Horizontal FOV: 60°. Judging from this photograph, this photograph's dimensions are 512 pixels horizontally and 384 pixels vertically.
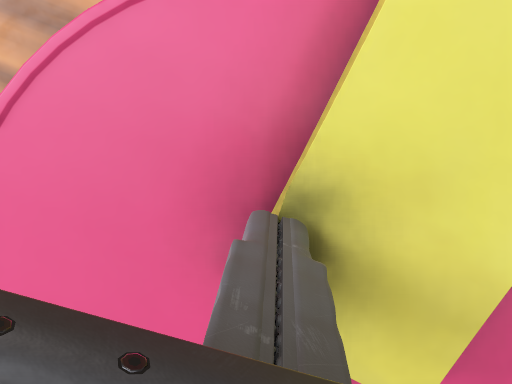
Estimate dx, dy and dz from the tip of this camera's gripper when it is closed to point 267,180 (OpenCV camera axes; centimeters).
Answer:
(-0.2, -2.6, 1.3)

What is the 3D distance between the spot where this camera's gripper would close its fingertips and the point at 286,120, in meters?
0.052

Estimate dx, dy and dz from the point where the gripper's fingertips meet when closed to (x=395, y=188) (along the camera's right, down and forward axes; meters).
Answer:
(0.044, -0.022, -0.026)

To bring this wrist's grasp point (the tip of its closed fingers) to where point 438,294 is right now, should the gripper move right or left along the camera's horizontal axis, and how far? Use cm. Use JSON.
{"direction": "right", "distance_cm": 6.3}

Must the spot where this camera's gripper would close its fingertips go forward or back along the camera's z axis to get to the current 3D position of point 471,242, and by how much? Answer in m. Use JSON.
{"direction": "back", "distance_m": 0.024}

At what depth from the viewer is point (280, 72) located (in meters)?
0.184

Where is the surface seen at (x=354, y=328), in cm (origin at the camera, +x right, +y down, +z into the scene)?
(4.0, 5.5, 17.6)

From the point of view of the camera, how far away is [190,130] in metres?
0.193

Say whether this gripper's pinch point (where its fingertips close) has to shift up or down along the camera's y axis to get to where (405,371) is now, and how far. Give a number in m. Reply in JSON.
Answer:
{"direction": "down", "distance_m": 0.052}

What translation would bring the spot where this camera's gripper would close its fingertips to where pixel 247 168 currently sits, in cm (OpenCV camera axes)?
(-1.1, -3.1, 1.2)

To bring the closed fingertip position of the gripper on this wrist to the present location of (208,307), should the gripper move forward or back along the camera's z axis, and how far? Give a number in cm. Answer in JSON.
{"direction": "forward", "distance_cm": 3.2}

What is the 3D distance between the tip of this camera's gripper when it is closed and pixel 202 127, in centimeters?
5.8

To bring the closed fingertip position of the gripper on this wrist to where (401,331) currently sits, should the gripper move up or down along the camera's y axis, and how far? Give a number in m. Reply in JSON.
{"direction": "down", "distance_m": 0.035}

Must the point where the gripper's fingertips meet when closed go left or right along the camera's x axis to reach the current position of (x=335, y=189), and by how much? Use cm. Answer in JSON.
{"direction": "right", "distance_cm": 2.3}

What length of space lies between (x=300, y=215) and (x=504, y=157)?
0.077 metres

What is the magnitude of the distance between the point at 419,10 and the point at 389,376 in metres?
0.139

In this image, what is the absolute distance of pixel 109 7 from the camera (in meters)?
0.179

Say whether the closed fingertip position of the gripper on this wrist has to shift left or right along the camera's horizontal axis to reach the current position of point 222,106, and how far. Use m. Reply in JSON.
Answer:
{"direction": "left", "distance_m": 0.021}

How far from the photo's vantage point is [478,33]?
0.459 ft

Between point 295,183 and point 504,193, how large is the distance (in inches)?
2.90
